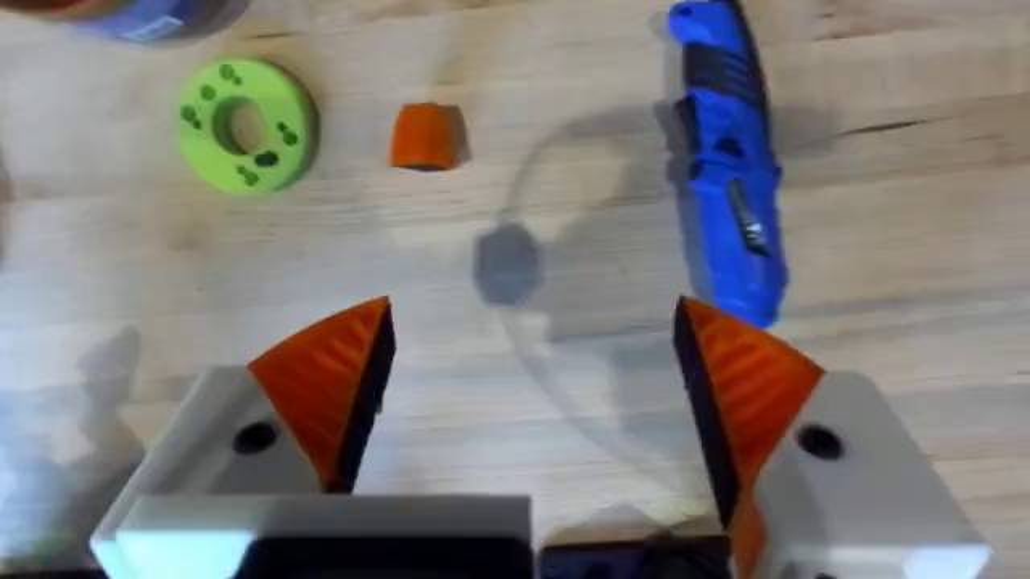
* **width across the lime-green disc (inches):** 3
